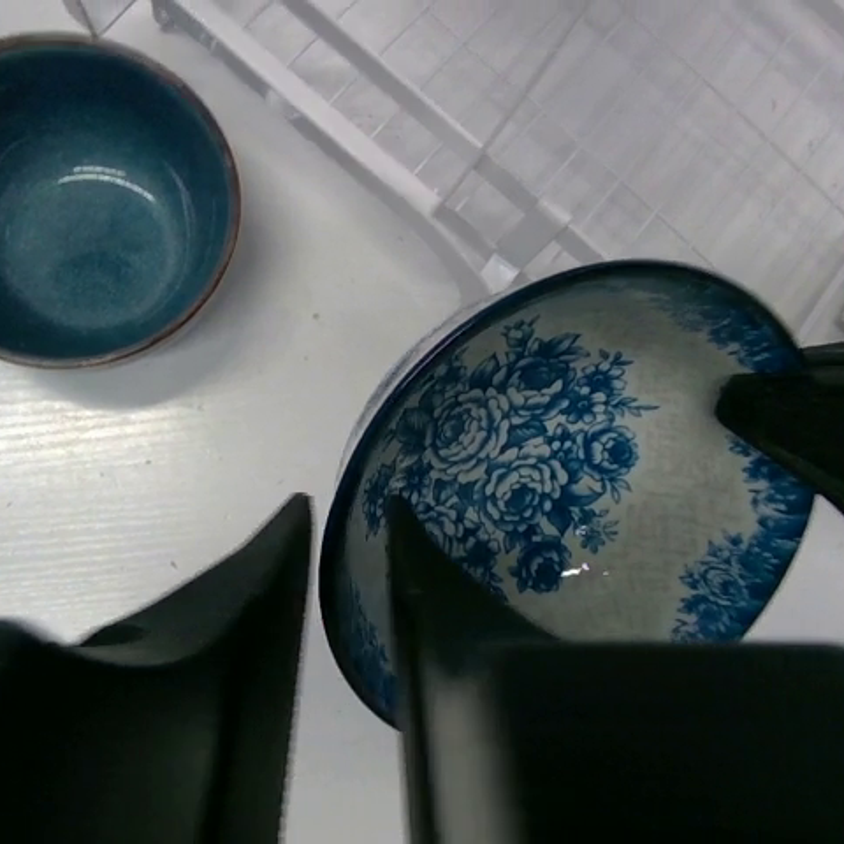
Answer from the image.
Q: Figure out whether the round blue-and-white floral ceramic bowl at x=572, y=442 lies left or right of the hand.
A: Right, that's it.
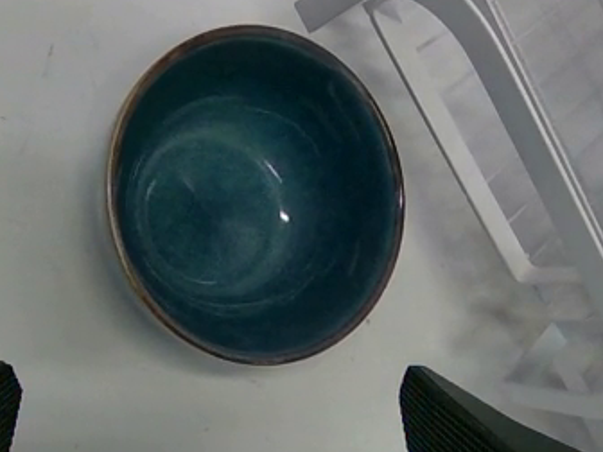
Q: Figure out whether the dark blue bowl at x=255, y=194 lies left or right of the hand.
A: Right, that's it.
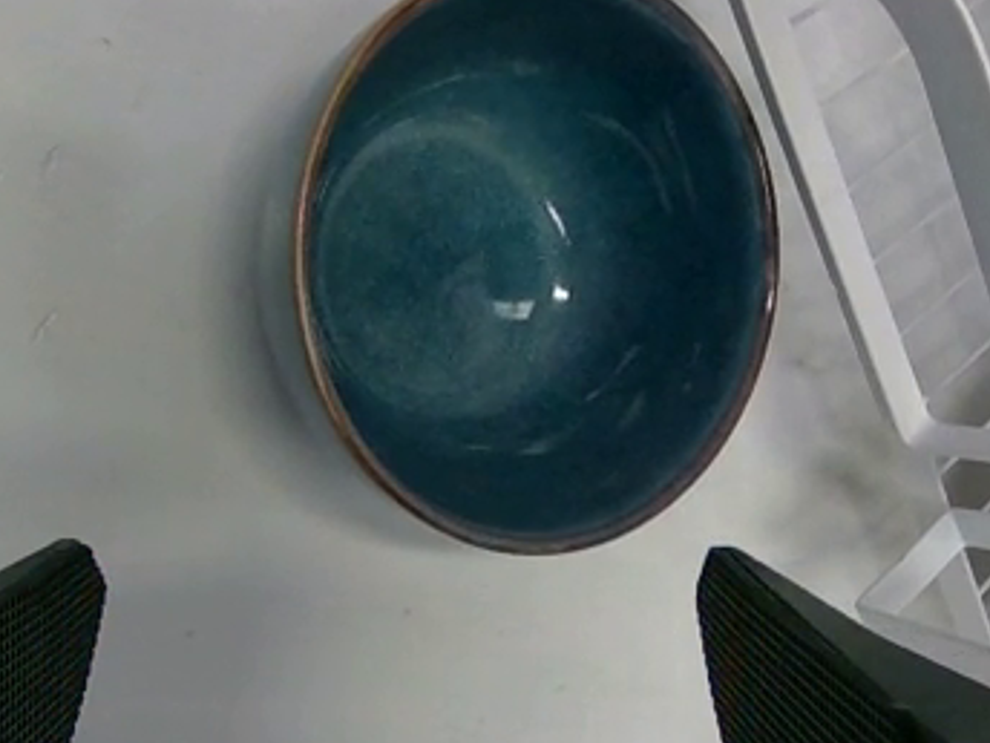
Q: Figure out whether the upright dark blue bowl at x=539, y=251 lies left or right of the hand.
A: Right, that's it.
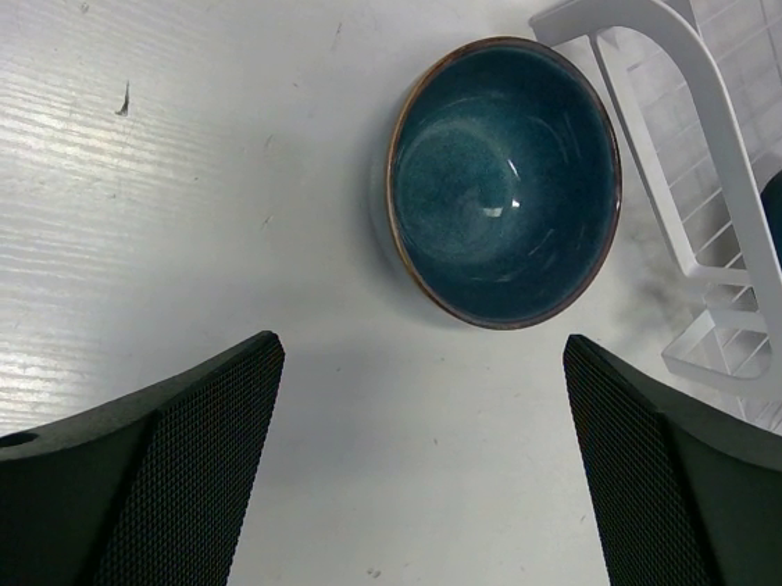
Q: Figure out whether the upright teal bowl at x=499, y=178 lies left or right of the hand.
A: Right, that's it.
